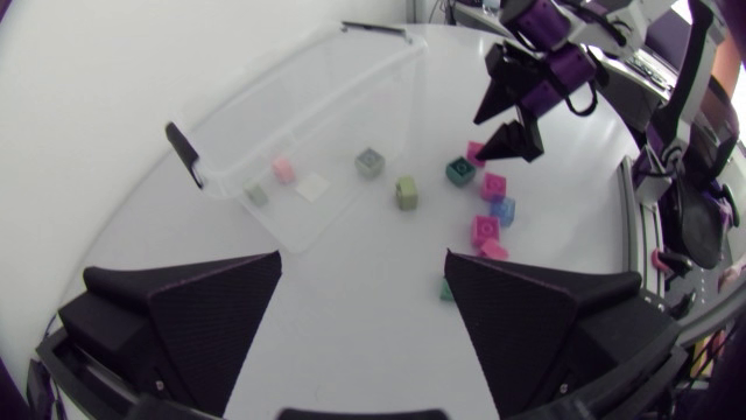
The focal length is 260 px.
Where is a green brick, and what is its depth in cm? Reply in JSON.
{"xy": [405, 184], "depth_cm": 32.6}
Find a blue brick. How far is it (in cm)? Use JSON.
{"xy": [504, 208], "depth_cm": 30.0}
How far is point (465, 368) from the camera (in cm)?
21.2
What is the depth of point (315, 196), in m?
0.281
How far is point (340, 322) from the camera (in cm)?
26.0
